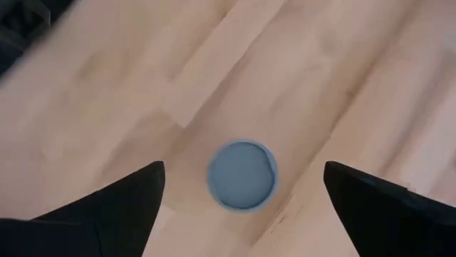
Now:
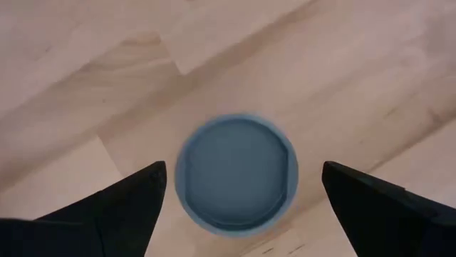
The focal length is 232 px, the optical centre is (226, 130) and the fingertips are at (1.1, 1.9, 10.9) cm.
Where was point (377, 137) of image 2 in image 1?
[318, 120]
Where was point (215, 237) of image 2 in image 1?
[248, 216]
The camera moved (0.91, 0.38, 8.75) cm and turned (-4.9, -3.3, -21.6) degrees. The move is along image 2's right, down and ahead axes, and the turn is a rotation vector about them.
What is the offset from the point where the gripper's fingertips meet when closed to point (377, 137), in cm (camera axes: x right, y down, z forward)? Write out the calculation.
In image 1: (318, 120)
Lens distortion: small
With the camera's turn undone = (318, 120) rotated by (4.9, 3.3, 21.6) degrees = (335, 138)
Shift in x = 335 - 377 = -42 px
Pixels from centre = 335 - 226 = 109 px
Depth = (focal length * move right - pixels from centre * move ahead) / shift = (232 * 0.91 - 109 * 8.75) / (-42) = (211.12 - 953.75) / (-42) = -742.63 / (-42) = 17.7 cm
Right of the camera ≈ 11.7 cm
Down from the camera ≈ 0.5 cm
Offset = (right, down, depth) - fingertips = (11.7, 0.5, 17.7) - (1.1, 1.9, 10.9) = (10.6, -1.4, 6.8) cm
If I closed now, would that point be between the fingertips? no
